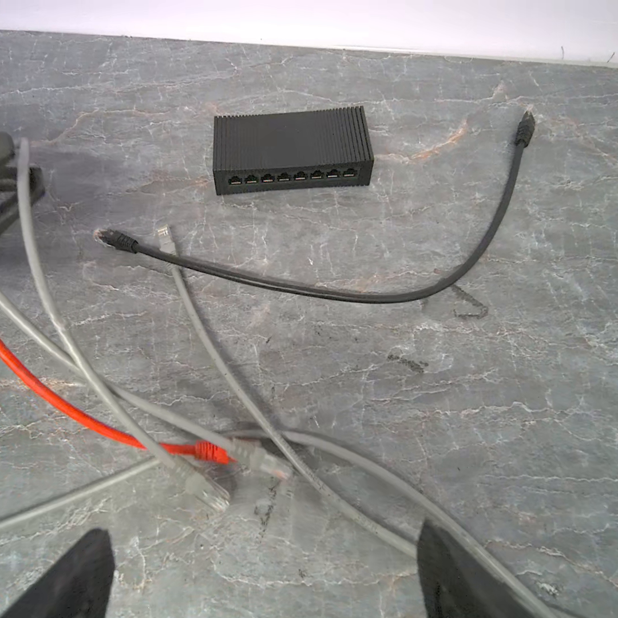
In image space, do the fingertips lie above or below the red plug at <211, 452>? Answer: Below.
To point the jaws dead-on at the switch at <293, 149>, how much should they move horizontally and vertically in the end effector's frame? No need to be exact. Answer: Right: 3 cm; up: 7 cm.
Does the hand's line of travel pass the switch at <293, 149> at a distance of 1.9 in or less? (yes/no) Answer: No.
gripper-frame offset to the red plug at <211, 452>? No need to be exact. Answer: Left: 3 cm; down: 9 cm; forward: 13 cm.
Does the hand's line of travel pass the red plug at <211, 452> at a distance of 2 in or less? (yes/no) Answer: No.
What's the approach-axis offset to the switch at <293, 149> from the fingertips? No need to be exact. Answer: Around 31 cm.
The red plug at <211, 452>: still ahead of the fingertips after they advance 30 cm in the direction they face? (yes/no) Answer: No.
